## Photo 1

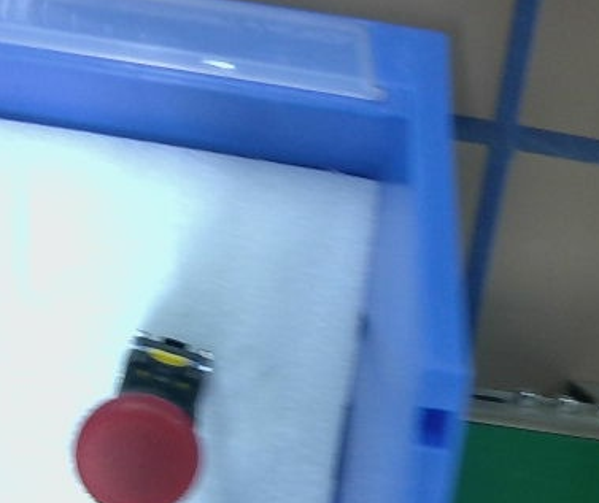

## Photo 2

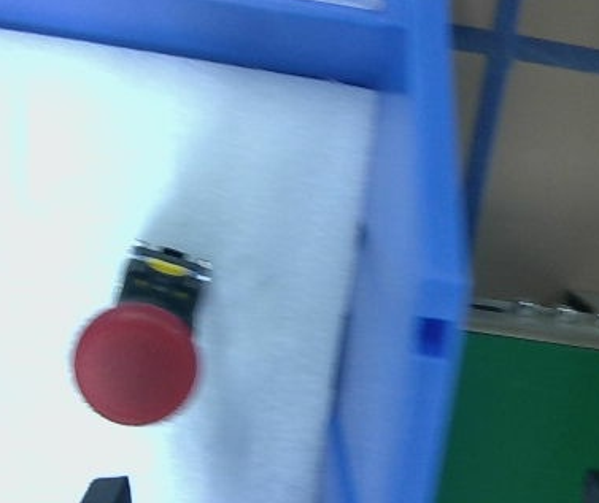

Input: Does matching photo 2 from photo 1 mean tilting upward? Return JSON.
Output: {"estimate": "no"}
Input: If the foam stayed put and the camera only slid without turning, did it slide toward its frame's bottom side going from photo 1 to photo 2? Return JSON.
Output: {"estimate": "yes"}
